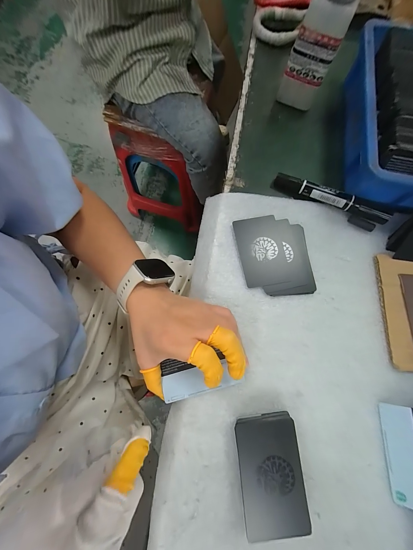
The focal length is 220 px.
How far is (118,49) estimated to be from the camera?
444 mm

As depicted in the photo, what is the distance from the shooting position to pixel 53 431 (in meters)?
0.332

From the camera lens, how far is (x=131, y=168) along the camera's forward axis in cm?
80.2

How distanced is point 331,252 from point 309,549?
0.289 m

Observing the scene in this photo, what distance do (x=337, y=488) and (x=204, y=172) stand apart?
587 mm

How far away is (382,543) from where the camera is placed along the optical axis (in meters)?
0.197

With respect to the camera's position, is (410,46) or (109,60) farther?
(109,60)

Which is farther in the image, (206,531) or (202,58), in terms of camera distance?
(202,58)

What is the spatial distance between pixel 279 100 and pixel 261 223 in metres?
0.197

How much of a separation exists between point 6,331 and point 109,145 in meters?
1.316

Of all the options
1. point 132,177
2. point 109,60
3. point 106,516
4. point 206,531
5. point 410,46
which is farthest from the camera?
point 132,177

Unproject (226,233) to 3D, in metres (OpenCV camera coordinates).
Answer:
(0.025, -0.051, 0.269)

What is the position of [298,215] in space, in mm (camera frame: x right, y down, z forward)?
(116, -76, 273)

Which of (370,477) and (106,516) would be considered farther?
(370,477)

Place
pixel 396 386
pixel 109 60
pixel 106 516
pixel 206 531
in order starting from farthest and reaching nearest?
pixel 109 60
pixel 396 386
pixel 206 531
pixel 106 516

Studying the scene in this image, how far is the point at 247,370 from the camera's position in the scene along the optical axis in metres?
0.231

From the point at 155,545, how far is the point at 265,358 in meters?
0.194

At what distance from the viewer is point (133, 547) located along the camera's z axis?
39.3 centimetres

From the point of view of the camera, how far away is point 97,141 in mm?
1184

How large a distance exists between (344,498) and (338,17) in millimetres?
479

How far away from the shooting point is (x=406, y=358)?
0.231 metres

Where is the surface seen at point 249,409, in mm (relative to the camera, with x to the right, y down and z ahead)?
(44, 137, 220)

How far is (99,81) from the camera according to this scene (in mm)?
521
